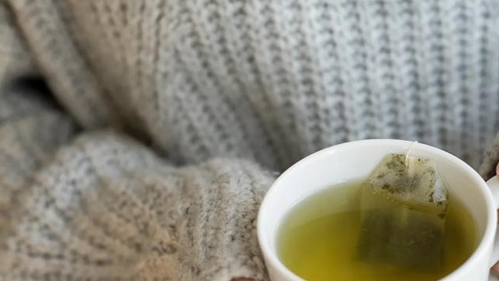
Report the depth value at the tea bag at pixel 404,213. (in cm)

41.0 centimetres

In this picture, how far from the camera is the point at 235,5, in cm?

51.0 centimetres

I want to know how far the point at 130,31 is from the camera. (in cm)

52.9 centimetres

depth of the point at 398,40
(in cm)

52.3 centimetres

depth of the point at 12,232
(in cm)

52.7 centimetres

